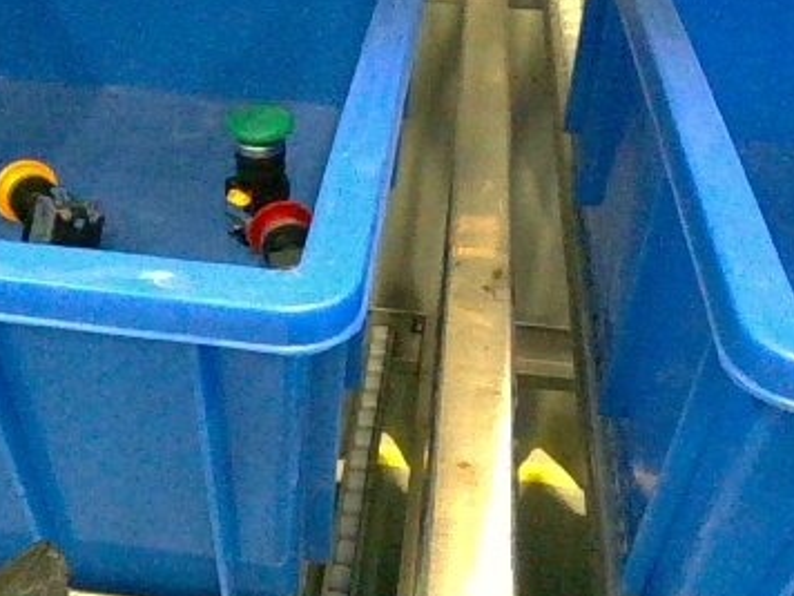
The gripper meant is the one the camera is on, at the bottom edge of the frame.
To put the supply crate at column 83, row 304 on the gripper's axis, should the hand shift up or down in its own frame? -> down
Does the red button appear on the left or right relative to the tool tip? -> left
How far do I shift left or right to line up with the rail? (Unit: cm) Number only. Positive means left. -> -4.5
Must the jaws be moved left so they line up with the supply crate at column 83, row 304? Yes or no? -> Yes
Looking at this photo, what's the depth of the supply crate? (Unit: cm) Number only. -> 22.5
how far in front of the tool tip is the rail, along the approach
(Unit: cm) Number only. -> 25.0
